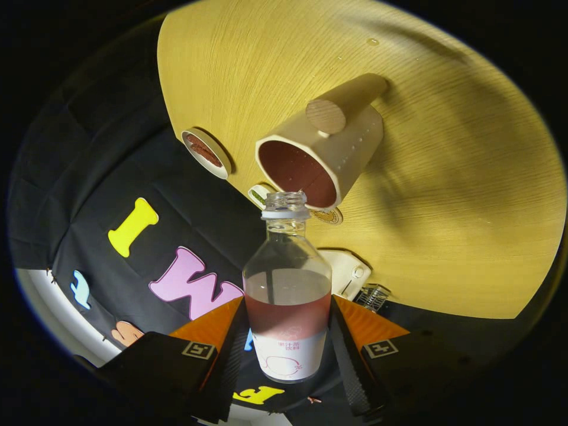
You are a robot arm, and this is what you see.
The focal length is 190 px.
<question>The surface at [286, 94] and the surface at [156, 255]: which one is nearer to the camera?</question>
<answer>the surface at [286, 94]</answer>
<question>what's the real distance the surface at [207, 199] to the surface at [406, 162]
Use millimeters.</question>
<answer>approx. 755 mm</answer>
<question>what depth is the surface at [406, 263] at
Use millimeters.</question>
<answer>approx. 328 mm</answer>
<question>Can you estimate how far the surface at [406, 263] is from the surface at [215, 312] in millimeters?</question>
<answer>approx. 374 mm</answer>
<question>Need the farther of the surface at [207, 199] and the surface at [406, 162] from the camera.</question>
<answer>the surface at [207, 199]</answer>
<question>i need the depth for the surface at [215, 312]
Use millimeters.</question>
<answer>approx. 107 mm</answer>
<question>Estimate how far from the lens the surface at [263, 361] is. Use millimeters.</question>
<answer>approx. 112 mm</answer>
